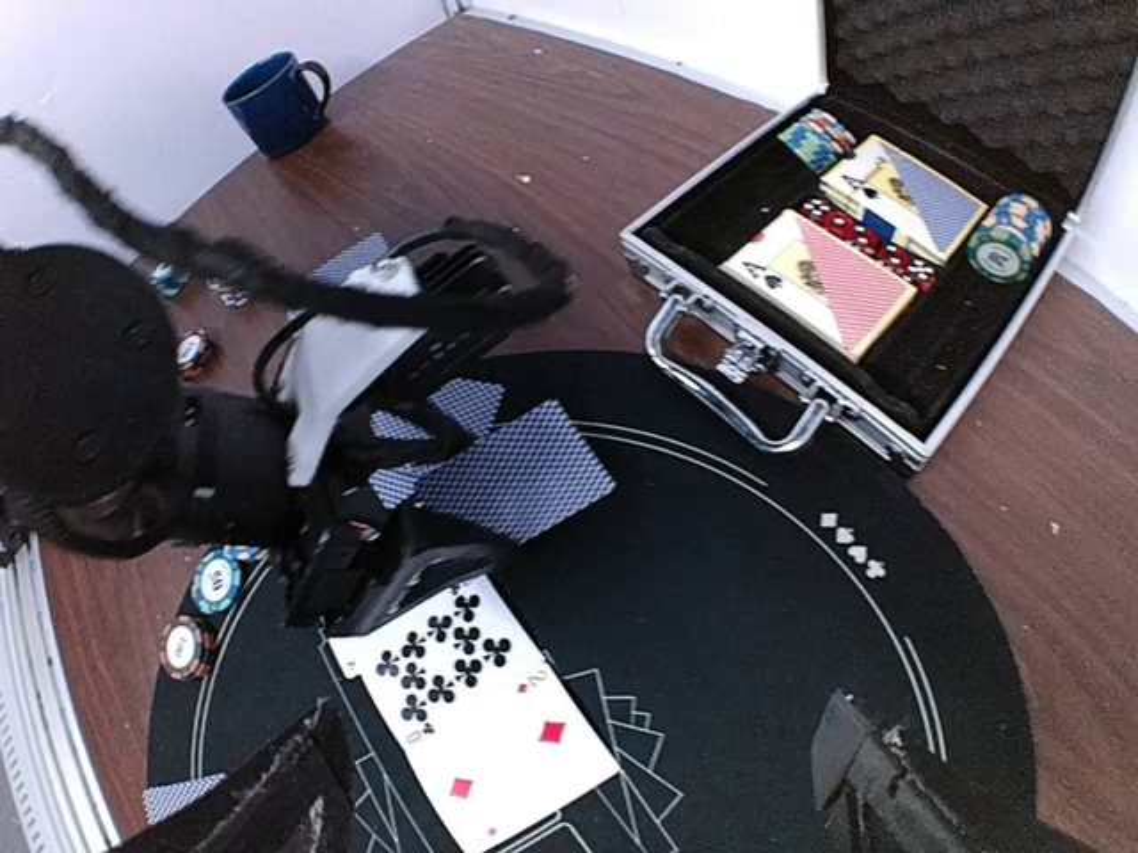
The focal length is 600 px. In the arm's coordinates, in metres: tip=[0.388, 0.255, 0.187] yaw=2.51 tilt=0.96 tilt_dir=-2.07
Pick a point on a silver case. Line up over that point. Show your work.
Silver case: pixel (756, 347)
Going straight down, the gripper lands at: (661, 741)
Offset right in the image ≈ 0.061 m
Offset up in the image ≈ 0.174 m
Image right, in the arm's axes = (cos(yaw), sin(yaw)) = (cos(2.51), sin(2.51)) = (-0.807, 0.590)
Image up, in the arm's axes = (-sin(yaw), cos(yaw)) = (-0.590, -0.807)
Move = offset right × image right + offset up × image up = 0.061 × (-0.807, 0.590) + 0.174 × (-0.590, -0.807) = (-0.152, -0.104) m
Goal = tip + move = (0.388, 0.255) + (-0.152, -0.104) = (0.236, 0.151) m
Distance to move = √((-0.152)² + (-0.104)²) = 0.184 m
Lined up to begin with (within 0.02 m)? 0.184 ≥ 0.02, so no
